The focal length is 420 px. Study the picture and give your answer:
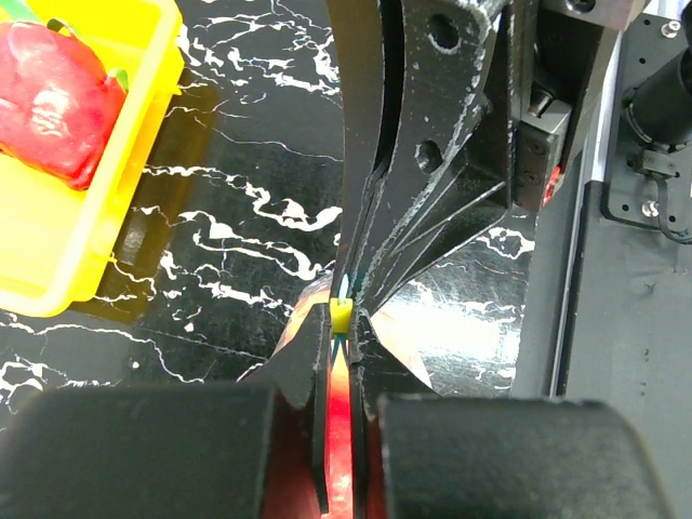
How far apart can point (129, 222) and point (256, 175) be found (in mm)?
110

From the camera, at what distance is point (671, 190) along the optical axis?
0.350m

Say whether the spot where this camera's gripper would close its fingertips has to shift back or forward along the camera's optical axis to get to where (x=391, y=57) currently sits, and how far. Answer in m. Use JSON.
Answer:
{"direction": "back", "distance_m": 0.044}

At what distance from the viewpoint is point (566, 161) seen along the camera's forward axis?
14.2 centimetres

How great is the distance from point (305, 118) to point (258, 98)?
44 mm

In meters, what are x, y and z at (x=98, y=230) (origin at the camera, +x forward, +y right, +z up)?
(0.296, -0.176, 0.023)

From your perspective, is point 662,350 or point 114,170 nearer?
point 114,170

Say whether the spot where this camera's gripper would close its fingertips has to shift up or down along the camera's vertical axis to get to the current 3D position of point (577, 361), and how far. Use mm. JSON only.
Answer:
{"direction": "down", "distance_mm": 59}

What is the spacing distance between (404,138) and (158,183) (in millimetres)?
290

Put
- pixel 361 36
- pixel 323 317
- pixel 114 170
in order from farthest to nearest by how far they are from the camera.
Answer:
pixel 114 170 > pixel 323 317 > pixel 361 36

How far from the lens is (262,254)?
13.36 inches

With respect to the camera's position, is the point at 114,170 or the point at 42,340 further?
the point at 42,340

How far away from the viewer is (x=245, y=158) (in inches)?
13.89

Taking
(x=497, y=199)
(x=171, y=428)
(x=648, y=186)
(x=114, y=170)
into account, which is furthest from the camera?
(x=648, y=186)

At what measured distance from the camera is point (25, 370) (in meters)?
0.317

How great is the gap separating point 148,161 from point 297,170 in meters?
0.125

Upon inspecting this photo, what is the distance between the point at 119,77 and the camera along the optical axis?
0.306m

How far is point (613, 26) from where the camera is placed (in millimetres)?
85

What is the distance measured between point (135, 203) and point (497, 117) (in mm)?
313

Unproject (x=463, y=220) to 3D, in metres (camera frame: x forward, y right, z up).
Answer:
(0.165, 0.045, 0.017)

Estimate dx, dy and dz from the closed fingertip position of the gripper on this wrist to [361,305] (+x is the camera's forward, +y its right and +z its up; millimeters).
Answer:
(3, 7, 4)

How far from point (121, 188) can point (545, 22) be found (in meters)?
0.306

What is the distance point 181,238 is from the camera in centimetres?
33.9

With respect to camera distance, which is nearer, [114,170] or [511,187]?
[511,187]

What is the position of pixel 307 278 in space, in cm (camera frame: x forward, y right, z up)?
(33.7, -3.2, -1.2)

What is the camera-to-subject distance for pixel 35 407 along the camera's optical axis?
3.4 centimetres

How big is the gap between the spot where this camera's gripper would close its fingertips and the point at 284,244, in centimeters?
20.1
